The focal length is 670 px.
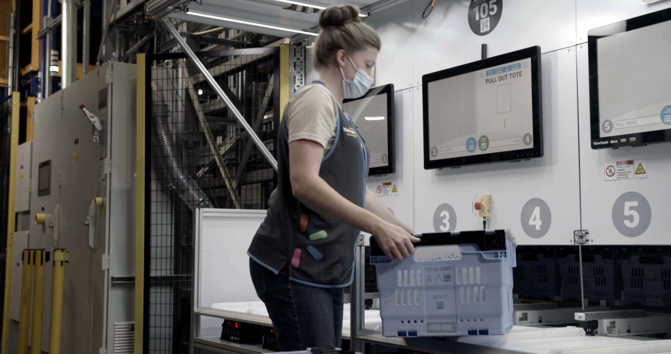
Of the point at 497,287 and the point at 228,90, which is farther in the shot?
the point at 228,90

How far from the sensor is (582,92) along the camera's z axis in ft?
10.2

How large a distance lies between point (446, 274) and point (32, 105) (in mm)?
7361

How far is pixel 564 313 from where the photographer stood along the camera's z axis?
3055mm

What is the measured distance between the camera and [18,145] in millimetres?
7567

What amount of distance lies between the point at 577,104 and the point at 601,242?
0.66 m

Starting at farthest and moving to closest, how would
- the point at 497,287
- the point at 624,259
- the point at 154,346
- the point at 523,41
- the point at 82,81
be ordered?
the point at 82,81 > the point at 154,346 > the point at 523,41 > the point at 624,259 > the point at 497,287

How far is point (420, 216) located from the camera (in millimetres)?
4042

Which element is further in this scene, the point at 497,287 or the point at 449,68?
the point at 449,68

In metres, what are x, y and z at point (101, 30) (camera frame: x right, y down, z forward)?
(-2.77, -1.73, 8.02)

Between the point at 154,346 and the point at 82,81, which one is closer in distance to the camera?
the point at 154,346

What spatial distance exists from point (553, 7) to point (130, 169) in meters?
3.14

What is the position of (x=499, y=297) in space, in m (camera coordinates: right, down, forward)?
(0.49, 0.36, 2.00)

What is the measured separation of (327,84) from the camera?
2091 millimetres

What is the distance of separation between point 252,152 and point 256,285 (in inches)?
103

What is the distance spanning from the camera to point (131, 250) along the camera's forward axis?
16.0 ft

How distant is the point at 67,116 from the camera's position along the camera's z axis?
575 centimetres

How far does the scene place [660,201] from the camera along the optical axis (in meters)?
2.76

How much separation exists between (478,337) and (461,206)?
5.23 ft

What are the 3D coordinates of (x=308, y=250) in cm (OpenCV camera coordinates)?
(-8, 21, 191)

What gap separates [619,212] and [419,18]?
72.9 inches

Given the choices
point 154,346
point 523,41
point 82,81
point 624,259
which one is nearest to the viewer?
point 624,259

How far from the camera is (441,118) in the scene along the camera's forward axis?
3.89m
